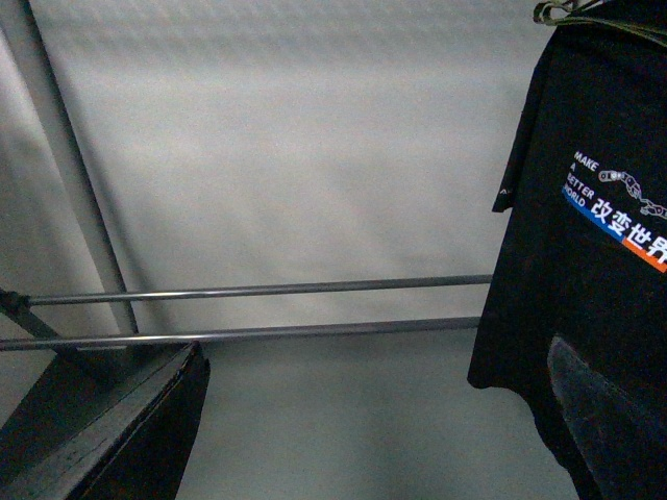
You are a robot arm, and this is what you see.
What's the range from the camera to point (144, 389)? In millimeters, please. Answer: ~81 millimeters
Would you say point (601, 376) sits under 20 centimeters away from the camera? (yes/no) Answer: yes
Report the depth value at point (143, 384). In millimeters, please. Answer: ~83 millimeters
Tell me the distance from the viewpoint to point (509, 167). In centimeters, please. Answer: ~71.3 centimeters
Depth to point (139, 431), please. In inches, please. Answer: ~2.8 inches
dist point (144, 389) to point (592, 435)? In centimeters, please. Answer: ~9.1 centimeters
